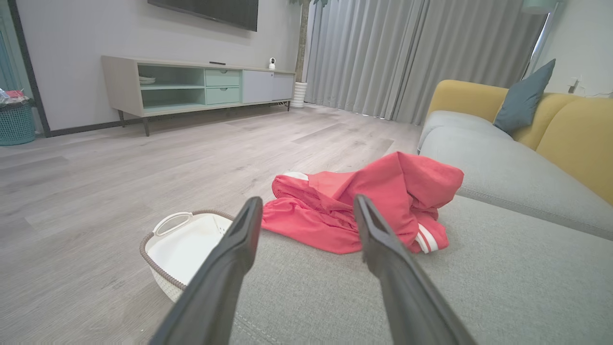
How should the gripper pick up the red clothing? Pinch a raised fold of the fabric between the fingers and lift it slowly so it doesn't drag or snag.
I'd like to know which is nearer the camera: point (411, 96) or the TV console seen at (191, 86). The TV console seen at (191, 86), by the look of it.
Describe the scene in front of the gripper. This is a living room with a pale wood-look floor, grey curtains and a long low cabinet below a wall-mounted screen. A grey and yellow sofa fills the right side, with a crumpled red garment lying on its seat. A white basket with a dark rim stands beside the sofa.
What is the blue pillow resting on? The blue pillow is resting on the sofa, leaning against its yellow back.
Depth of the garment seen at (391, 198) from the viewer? About 30 cm.
